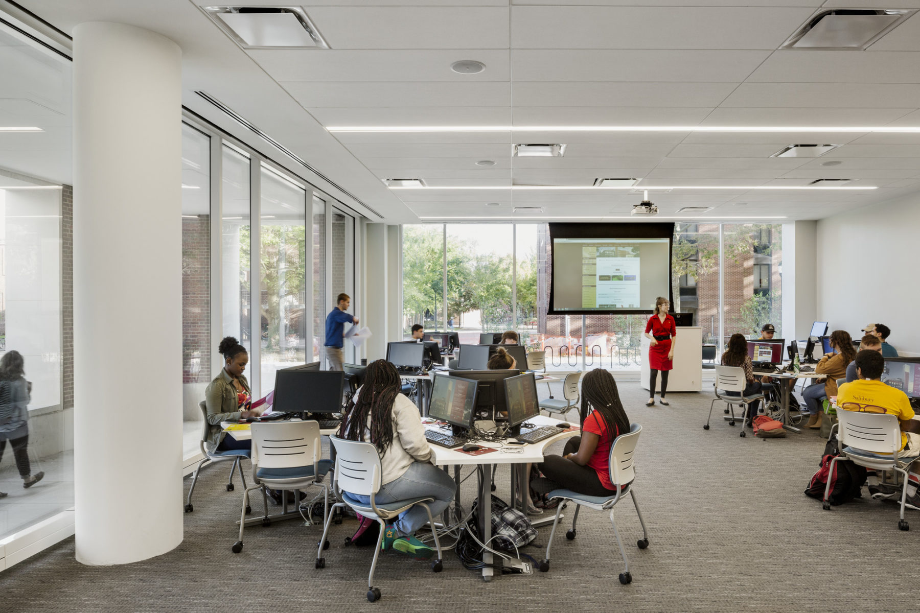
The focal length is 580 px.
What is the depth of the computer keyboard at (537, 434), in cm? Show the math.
Edge pixels: (516, 438), (564, 429)
True span ≈ 34.1 cm
Apparent span = √((564 - 516)² + (438 - 429)²) = 49 px
Distance = focal length × true span / apparent span = 580 × 34.1 / 49 = 403.6 cm
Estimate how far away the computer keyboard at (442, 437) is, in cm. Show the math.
Edge pixels: (424, 433), (464, 443)
True span ≈ 27.7 cm
Apparent span = √((464 - 424)² + (443 - 433)²) = 41 px
Distance = focal length × true span / apparent span = 580 × 27.7 / 41 = 391.9 cm
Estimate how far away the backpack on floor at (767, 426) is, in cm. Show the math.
Edge pixels: (753, 430), (785, 430)
True span ≈ 39.6 cm
Apparent span = 785 - 753 = 32 px
Distance = focal length × true span / apparent span = 580 × 39.6 / 32 = 717.8 cm
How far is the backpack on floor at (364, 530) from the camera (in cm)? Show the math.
Edge pixels: (346, 537), (377, 537)
True span ≈ 21.0 cm
Apparent span = 377 - 346 = 31 px
Distance = focal length × true span / apparent span = 580 × 21.0 / 31 = 392.9 cm
